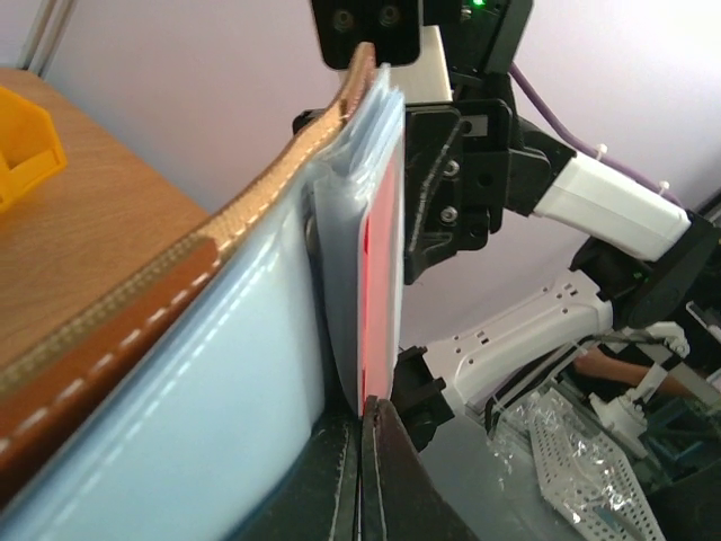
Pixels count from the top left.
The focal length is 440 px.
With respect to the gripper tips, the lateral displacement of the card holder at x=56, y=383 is 3.2 cm left.
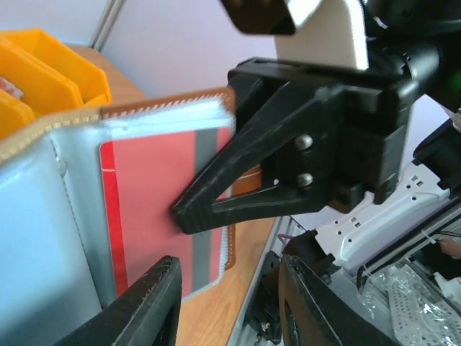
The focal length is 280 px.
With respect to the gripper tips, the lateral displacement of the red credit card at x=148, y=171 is 3.1 cm left.
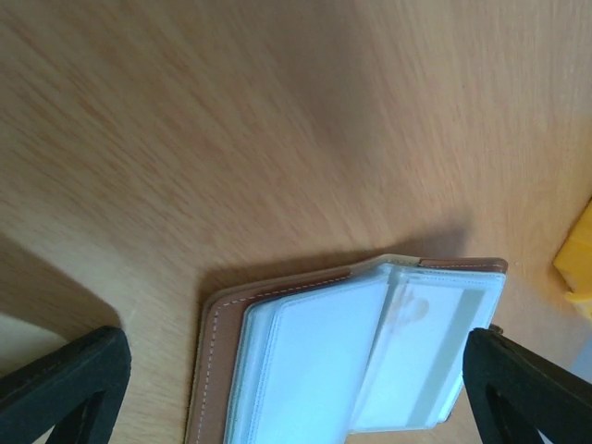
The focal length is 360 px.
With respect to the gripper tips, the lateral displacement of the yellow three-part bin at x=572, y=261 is 24.8 cm right.
